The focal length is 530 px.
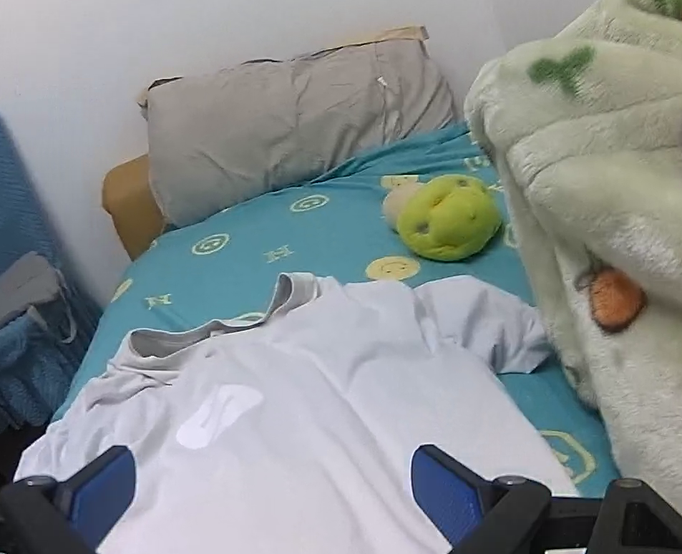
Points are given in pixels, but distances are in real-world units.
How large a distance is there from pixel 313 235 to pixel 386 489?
0.570m

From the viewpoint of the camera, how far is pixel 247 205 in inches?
44.38

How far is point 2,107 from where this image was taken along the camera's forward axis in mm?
1162

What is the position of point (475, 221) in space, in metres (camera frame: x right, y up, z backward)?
(0.174, 0.073, -0.669)

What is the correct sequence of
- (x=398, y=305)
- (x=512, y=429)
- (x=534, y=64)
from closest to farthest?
(x=534, y=64) → (x=512, y=429) → (x=398, y=305)

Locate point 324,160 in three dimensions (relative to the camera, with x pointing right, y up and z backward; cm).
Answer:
(-3.2, 24.7, -111.4)

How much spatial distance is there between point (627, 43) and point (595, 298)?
0.703 feet

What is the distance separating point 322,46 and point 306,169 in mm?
380

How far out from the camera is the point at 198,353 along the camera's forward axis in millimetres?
605

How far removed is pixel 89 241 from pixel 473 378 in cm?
122.2

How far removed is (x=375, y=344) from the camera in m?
0.500

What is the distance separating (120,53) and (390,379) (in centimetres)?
113.6

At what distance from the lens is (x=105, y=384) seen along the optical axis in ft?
1.917

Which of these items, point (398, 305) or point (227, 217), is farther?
point (227, 217)

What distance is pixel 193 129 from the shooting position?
111.4cm

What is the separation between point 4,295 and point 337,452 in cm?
107.7

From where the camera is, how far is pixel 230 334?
0.618 m

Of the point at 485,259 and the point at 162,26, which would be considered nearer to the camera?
the point at 485,259

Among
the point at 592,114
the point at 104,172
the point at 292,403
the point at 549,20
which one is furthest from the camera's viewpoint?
the point at 104,172

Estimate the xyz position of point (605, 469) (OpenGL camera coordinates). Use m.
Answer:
(0.193, -0.131, -0.329)

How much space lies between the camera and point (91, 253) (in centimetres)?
135.0

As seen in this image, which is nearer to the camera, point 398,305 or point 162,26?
point 398,305

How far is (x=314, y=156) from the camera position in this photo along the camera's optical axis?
111.1 cm
